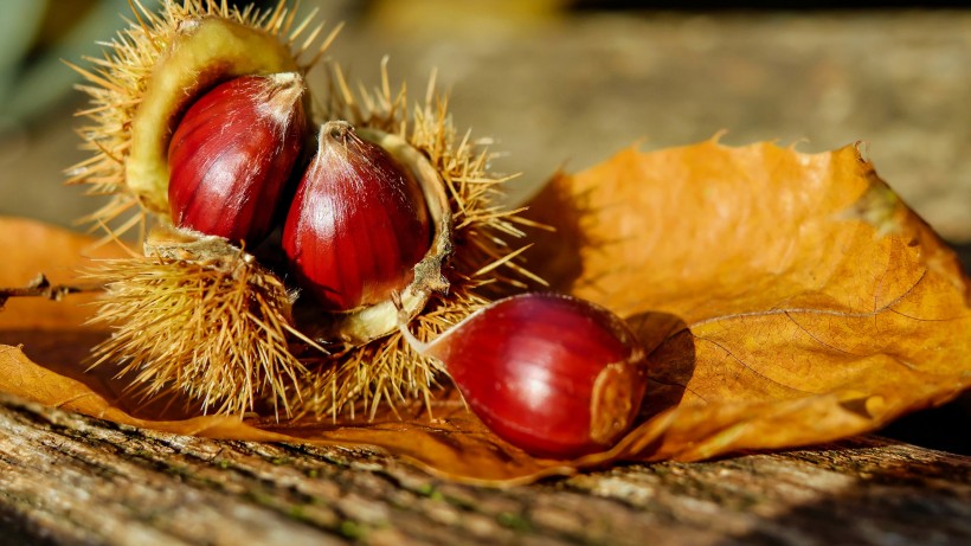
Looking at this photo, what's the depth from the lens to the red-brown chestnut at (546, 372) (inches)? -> About 7.1 in
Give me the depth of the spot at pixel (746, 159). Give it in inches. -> About 9.0 in
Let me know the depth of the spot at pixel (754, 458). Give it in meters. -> About 0.182 m
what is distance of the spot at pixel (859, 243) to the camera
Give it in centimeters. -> About 20.3 cm
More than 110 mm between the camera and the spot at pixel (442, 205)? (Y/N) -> Y
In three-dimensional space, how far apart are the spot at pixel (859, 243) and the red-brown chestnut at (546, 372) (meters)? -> About 0.058 m
